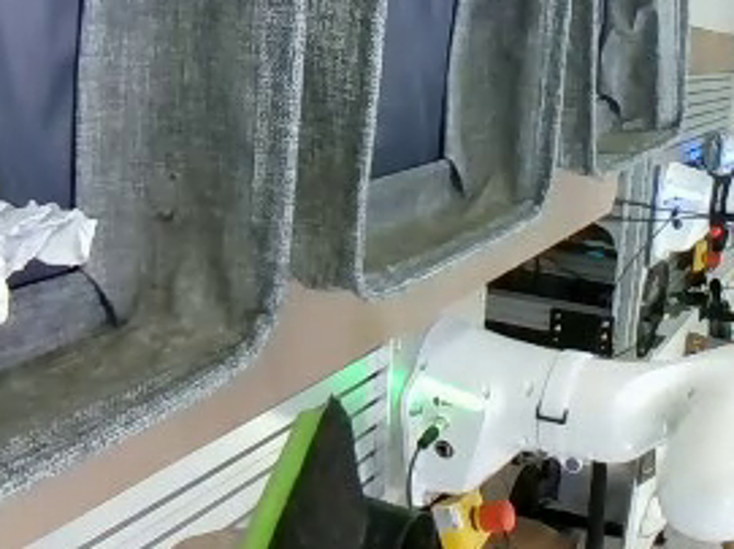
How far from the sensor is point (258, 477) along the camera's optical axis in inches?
32.81

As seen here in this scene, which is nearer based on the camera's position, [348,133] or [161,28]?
[161,28]

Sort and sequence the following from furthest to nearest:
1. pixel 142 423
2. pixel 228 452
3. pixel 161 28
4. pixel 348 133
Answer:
pixel 228 452 → pixel 348 133 → pixel 161 28 → pixel 142 423

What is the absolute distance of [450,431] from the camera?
1042 millimetres

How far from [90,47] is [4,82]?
0.047m

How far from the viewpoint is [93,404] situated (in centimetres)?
34.9

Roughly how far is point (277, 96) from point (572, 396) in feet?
2.237

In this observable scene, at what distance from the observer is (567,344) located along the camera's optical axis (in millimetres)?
2162

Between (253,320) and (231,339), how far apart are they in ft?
0.040

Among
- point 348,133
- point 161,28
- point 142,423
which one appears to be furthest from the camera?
point 348,133

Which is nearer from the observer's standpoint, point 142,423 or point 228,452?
point 142,423

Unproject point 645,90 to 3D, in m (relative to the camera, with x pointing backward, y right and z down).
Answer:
(-0.993, 0.293, -0.194)

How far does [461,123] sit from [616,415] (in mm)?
410

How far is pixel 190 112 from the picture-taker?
1.343 feet

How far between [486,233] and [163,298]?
10.40 inches

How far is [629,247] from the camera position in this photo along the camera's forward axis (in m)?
1.891

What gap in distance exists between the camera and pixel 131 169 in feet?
1.365

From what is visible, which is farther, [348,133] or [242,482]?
[242,482]

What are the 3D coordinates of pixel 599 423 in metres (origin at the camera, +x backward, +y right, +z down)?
(-0.971, 0.232, 0.154)

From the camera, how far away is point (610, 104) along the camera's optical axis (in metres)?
1.009

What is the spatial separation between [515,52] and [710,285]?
5.881 ft

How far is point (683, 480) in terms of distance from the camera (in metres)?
0.889

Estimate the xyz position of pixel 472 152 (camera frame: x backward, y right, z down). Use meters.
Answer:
(-0.707, 0.076, -0.088)
